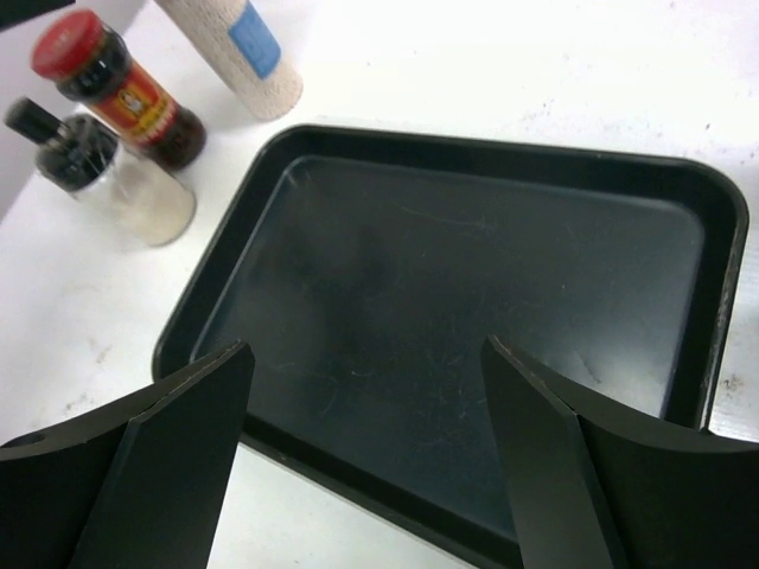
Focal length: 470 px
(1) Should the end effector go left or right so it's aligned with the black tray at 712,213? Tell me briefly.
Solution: I'd say right.
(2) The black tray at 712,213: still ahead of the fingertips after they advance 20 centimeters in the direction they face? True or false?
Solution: False
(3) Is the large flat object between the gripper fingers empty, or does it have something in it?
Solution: It is empty.
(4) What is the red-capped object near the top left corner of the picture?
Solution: A jar with dark contents
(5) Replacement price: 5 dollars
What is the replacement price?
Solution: 5 dollars
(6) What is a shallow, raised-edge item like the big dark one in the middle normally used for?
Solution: Carrying or holding things
